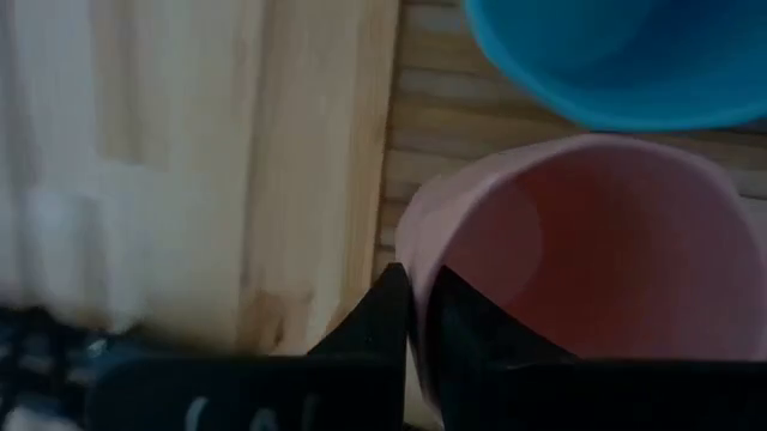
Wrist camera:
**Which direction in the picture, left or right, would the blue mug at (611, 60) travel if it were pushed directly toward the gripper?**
Left

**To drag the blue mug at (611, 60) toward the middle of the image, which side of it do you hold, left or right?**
Left

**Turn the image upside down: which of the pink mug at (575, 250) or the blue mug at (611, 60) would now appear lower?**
The blue mug

